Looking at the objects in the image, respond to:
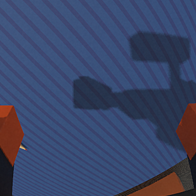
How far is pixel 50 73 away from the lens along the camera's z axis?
0.171 m

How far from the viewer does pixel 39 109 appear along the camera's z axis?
193 millimetres

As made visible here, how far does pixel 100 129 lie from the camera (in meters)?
0.219

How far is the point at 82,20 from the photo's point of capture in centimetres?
14.6

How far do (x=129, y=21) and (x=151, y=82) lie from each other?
0.261ft

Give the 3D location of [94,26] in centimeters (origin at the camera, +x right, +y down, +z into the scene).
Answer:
(-0.3, -7.3, 15.1)

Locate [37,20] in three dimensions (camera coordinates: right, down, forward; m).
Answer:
(-0.060, -0.078, 0.140)

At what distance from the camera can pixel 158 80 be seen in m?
0.190

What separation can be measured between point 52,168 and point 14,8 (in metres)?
0.253

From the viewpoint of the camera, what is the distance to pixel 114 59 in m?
0.171

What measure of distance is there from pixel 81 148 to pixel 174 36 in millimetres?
203

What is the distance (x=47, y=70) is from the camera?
169 millimetres

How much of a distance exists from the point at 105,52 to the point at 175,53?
8.8 cm

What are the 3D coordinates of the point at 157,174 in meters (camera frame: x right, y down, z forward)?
(0.130, 0.165, 0.305)

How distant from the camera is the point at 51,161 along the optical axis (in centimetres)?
24.6

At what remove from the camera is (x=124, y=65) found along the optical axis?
0.176 m
